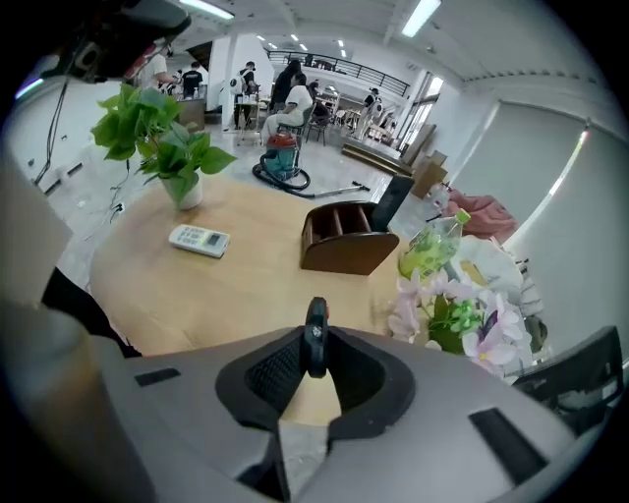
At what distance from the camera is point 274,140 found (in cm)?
112.3

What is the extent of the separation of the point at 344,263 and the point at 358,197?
59.78 inches

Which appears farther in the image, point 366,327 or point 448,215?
point 448,215

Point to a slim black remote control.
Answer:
(314, 333)

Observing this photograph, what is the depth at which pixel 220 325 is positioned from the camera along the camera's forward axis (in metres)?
0.19

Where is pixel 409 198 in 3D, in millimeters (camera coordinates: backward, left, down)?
(-2160, -1547, -897)

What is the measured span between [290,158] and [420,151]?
11.807 ft

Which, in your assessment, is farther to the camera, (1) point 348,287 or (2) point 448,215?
(2) point 448,215

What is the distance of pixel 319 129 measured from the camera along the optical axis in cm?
275.2

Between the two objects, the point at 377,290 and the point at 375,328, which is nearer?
the point at 375,328

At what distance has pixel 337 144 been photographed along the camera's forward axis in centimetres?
314.4

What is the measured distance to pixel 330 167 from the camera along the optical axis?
6.684 feet

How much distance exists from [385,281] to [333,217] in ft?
0.62

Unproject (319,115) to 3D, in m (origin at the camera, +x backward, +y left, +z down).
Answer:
(-2.698, -0.074, -3.176)

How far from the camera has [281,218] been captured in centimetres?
36.9

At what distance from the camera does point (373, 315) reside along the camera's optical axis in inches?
10.43

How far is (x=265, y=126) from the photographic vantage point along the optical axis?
177.2 centimetres

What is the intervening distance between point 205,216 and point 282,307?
0.956 ft
